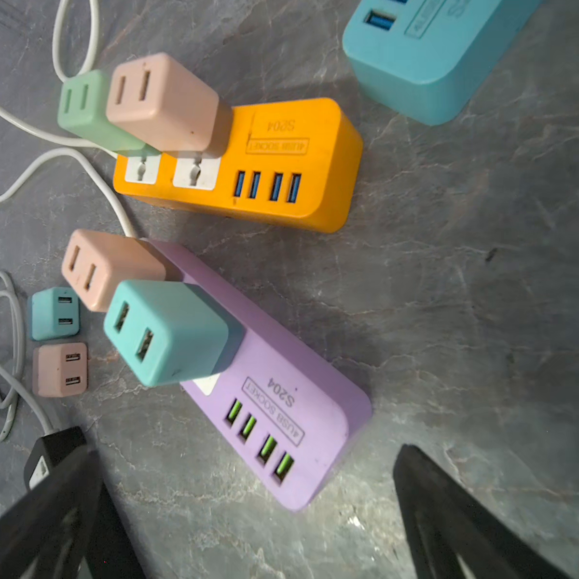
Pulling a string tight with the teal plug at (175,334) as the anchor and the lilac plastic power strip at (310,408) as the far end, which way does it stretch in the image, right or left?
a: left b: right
b
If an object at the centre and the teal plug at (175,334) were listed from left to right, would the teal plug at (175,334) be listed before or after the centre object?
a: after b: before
b
